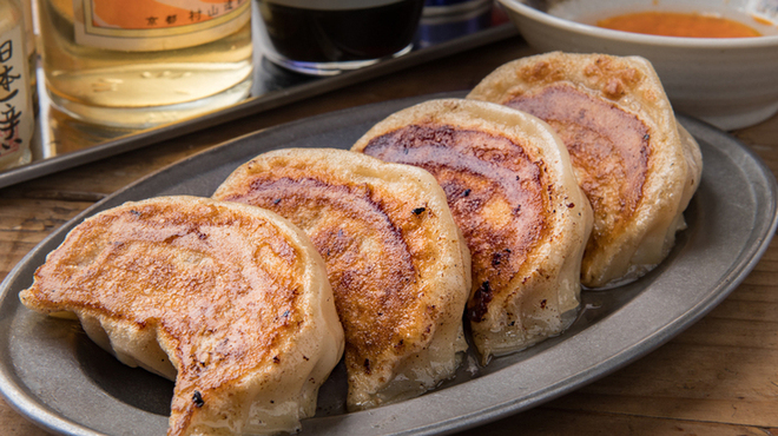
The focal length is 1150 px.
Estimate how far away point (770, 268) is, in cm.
37.0
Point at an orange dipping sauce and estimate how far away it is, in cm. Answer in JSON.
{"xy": [678, 25], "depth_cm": 46.1}
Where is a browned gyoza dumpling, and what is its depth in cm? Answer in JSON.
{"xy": [501, 212], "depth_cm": 33.3}
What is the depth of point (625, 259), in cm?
34.4
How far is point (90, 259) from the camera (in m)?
0.314
